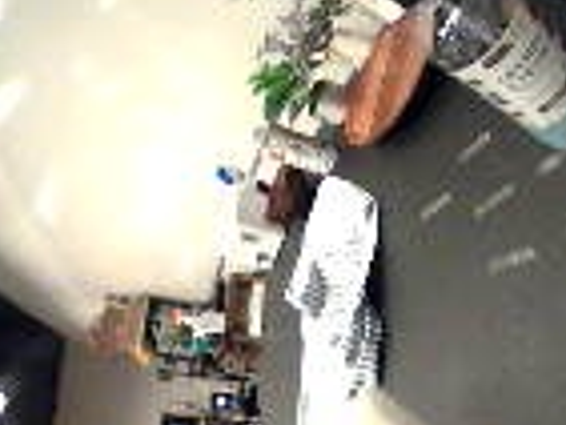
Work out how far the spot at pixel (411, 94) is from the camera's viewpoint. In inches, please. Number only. 14.7
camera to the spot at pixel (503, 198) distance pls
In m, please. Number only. 0.226
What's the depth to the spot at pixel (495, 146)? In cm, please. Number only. 24.9
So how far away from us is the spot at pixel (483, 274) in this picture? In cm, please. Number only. 22.8
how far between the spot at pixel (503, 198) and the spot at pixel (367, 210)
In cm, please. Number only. 24.1
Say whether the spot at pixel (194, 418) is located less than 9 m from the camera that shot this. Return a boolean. true
